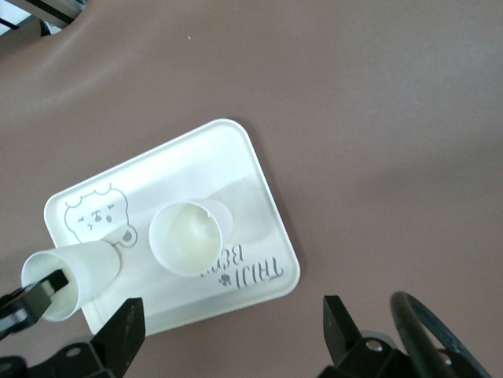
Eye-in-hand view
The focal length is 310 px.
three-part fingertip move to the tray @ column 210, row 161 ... 2 inches to the left / 3 inches up / 8 inches forward
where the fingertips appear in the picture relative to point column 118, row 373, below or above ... above
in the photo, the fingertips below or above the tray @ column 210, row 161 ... below
